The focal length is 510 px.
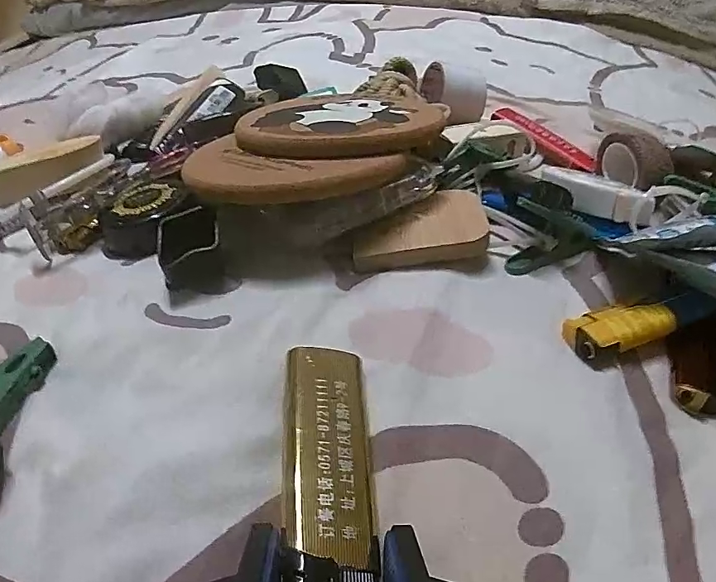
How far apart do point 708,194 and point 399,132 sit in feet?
0.531

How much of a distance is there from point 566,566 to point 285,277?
140mm

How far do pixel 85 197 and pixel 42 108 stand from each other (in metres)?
0.385

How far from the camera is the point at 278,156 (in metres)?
0.203

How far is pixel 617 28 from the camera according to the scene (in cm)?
64.1

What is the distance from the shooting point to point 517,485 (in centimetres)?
12.4

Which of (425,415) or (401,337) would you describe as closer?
(425,415)

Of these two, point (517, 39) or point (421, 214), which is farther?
point (517, 39)

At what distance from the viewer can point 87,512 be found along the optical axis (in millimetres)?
117

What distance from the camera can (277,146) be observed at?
200mm

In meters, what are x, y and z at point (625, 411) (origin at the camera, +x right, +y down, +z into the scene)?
(0.085, 0.034, 0.143)

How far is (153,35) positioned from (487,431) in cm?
73.6

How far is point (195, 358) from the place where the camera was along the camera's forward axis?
16.2cm

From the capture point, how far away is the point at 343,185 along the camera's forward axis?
18.3 centimetres

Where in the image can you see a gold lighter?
(327, 454)

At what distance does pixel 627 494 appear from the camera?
0.120 meters

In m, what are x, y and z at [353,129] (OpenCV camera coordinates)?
(-0.001, -0.067, 0.204)

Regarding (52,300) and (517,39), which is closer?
(52,300)
